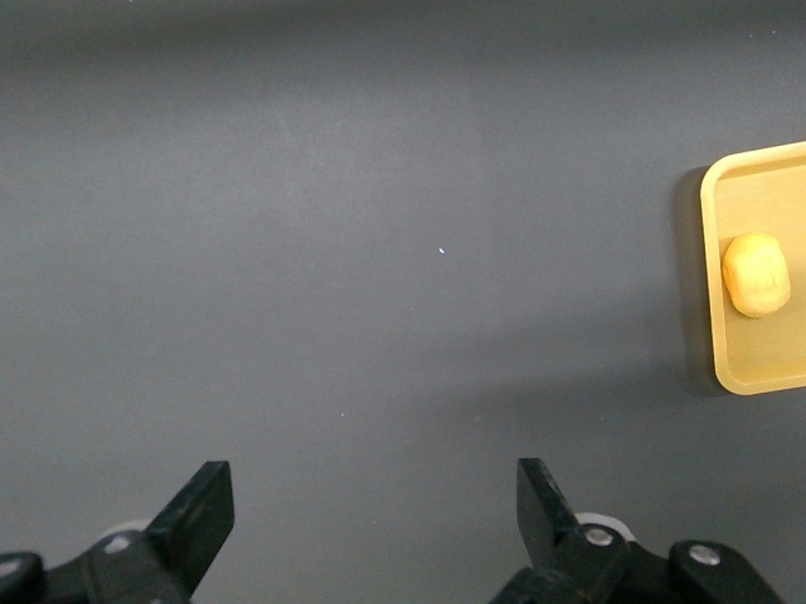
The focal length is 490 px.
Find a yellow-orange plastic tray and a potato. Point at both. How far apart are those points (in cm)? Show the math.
Yellow-orange plastic tray: at (753, 189), depth: about 53.0 cm
Potato: at (753, 263), depth: about 49.9 cm
Difference in the image plane: about 8.7 cm
Depth difference = 53.0 - 49.9 = 3.1 cm
Straight-line distance = sqrt(difference in the image plane^2 + depth difference^2) = sqrt(8.7^2 + 3.1^2) = 9.2 cm
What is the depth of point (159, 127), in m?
0.534
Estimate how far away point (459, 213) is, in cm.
54.2
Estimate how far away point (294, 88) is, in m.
0.526
